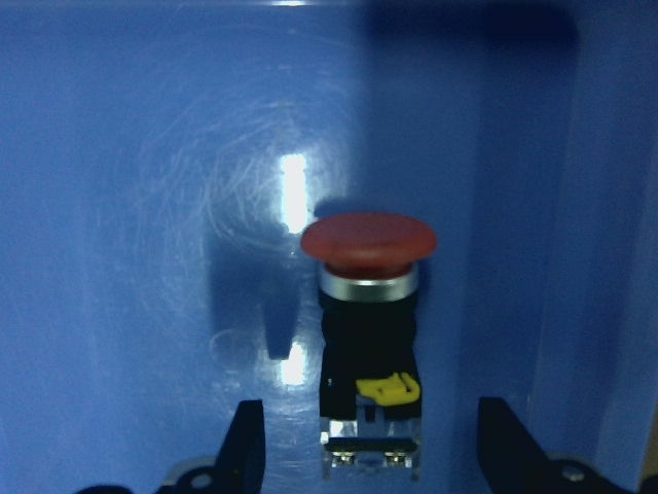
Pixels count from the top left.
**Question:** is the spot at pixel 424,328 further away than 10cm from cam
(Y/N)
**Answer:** Y.

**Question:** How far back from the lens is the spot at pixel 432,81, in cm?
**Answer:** 14.3cm.

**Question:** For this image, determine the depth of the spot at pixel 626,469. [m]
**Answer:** 0.146m.

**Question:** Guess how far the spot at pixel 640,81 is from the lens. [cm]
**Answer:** 12.1cm.

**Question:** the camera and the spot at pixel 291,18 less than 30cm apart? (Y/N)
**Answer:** Y.

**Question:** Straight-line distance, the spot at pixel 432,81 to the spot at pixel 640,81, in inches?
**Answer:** 2.1in.

